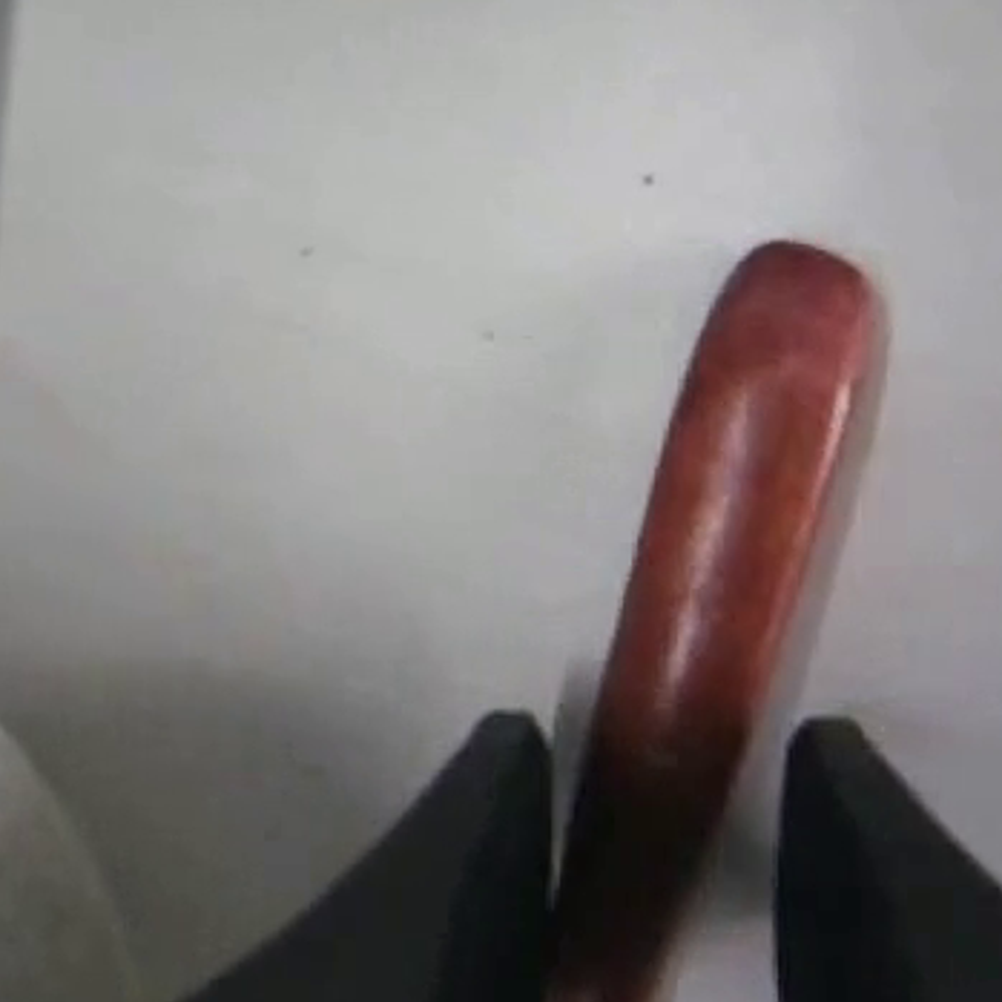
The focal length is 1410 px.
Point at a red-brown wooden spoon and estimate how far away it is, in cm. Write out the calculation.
Position in the image: (776, 389)
Edges: (594, 705), (742, 752)
Apparent size = √((742 − 594)² + (752 − 705)²) = 155 px
Real size ≈ 1.3 cm
Distance = focal length × real size ÷ apparent size = 1410 × 1.3 ÷ 155 = 11.8 cm
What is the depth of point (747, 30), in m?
0.129
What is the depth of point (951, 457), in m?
0.125
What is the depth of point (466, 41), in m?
0.135
